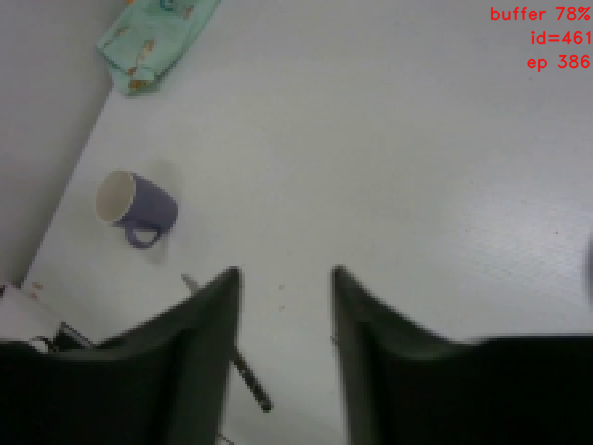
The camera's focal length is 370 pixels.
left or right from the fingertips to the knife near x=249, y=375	Left.
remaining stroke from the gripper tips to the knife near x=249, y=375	7 cm.
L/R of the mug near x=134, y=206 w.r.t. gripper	Left.
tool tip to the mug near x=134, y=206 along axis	26 cm.
